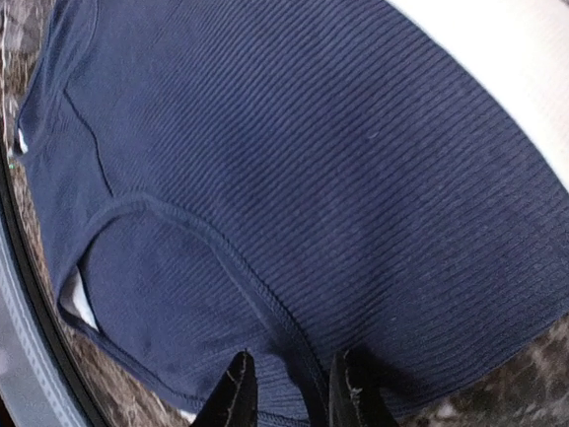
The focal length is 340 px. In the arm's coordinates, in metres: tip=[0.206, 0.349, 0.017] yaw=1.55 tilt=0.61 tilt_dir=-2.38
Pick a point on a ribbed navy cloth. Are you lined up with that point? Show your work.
Ribbed navy cloth: at (268, 173)
Spot straight below the gripper: (299, 375)
Error right in the image ≈ -0.008 m
Error up in the image ≈ 0.063 m
Image right, in the arm's axes = (cos(yaw), sin(yaw)) = (cos(1.55), sin(1.55)) = (0.021, 1.000)
Image up, in the arm's axes = (-sin(yaw), cos(yaw)) = (-1.000, 0.021)
Move = error right · image right + error up · image up = -0.008 · (0.021, 1.000) + 0.063 · (-1.000, 0.021) = (-0.063, -0.007) m
Target = tip + move = (0.206, 0.349) + (-0.063, -0.007) = (0.143, 0.342) m
Length of the move = √((-0.063)² + (-0.007)²) = 0.063 m
Lined up (within 0.02 m)? 0.063 ≥ 0.02, so no
